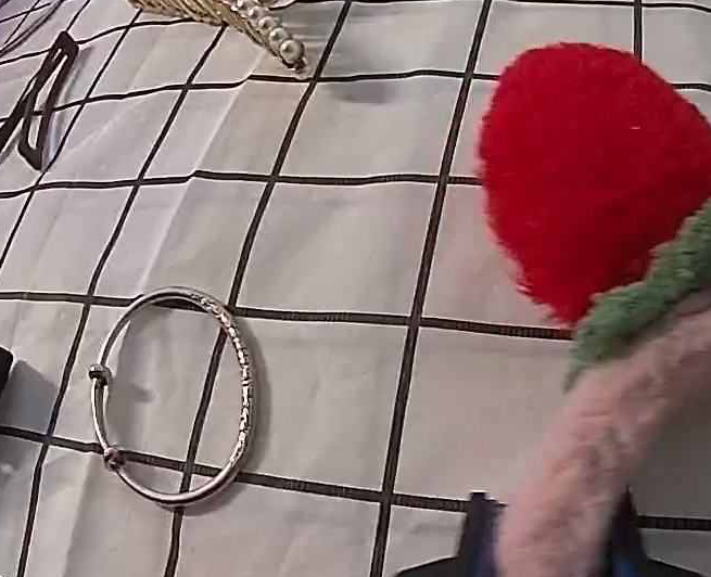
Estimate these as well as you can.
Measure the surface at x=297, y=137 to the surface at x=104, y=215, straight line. roughly 6cm
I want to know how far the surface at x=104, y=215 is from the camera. roughly 20cm
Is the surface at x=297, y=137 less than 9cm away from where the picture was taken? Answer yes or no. no
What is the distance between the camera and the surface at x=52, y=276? roughly 19cm
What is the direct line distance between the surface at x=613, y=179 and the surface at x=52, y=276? roughly 16cm
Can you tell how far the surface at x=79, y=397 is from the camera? roughly 17cm
